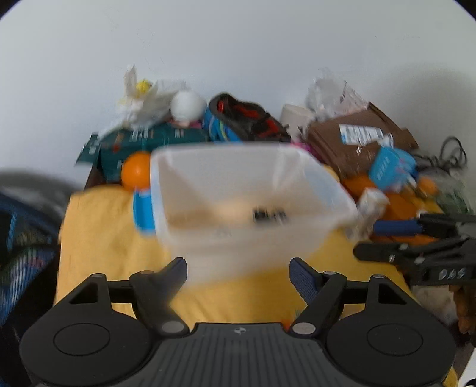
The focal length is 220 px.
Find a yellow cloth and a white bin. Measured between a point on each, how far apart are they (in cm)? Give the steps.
Yellow cloth: at (101, 239), depth ≈ 30.9 cm
White bin: at (207, 190), depth ≈ 38.5 cm
Gap in the image plane ≈ 18.8 cm
Depth gap = 38.5 - 30.9 = 7.6 cm
Distance = √(gap in the image plane² + depth gap²) = √(18.8² + 7.6²) = 20.3 cm
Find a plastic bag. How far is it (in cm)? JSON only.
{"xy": [331, 97], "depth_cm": 60.3}
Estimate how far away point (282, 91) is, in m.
0.633
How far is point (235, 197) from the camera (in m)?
0.421
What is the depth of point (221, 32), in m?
0.459
